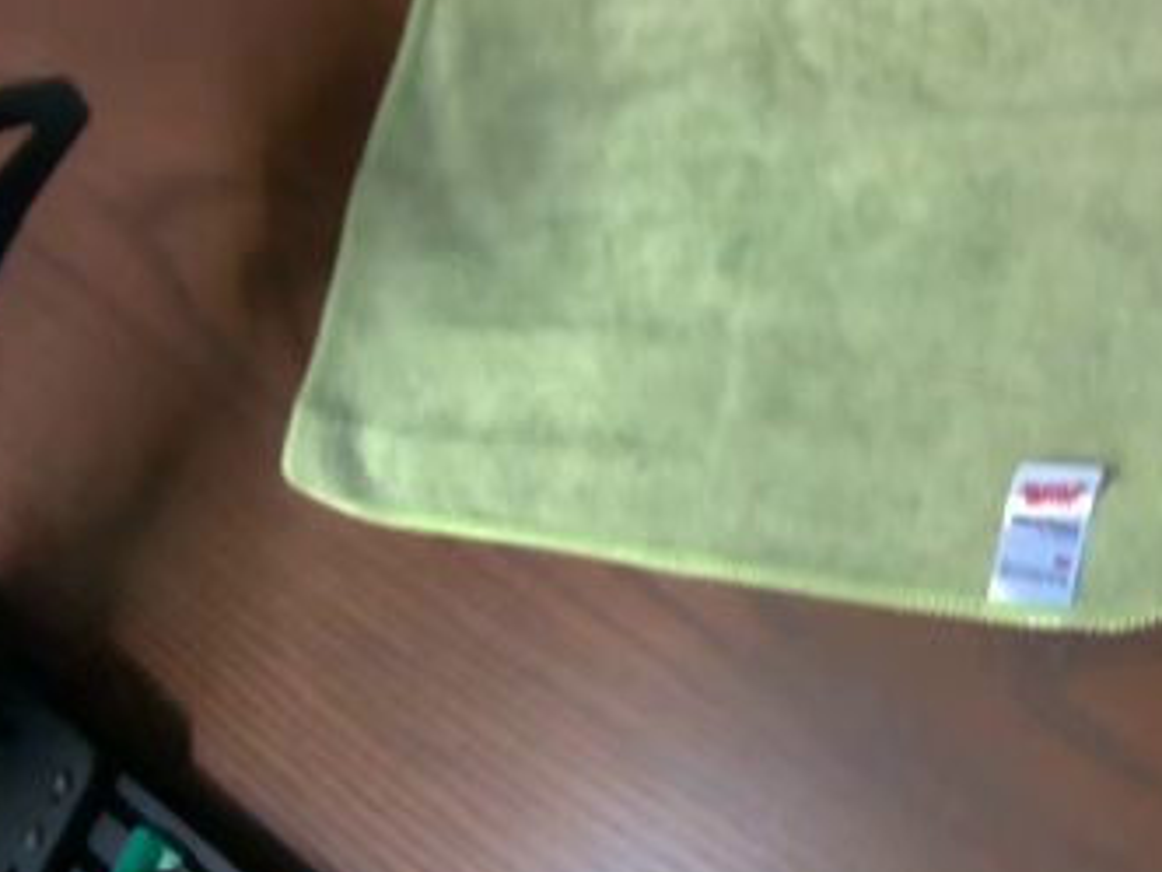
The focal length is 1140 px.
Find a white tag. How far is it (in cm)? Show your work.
Position in the image: (1058, 488)
Edge pixels: (1030, 605), (1060, 464)
Span in pixels = √((1060 - 1030)² + (605 - 464)²) = 144 px
Actual span ≈ 3.8 cm
Depth = focal length · actual span / span in pixels = 1140 · 3.8 / 144 = 30.1 cm
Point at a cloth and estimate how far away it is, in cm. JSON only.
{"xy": [810, 236], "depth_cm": 34.2}
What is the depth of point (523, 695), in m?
0.343
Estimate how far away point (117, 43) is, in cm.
49.1
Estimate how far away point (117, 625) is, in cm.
41.1
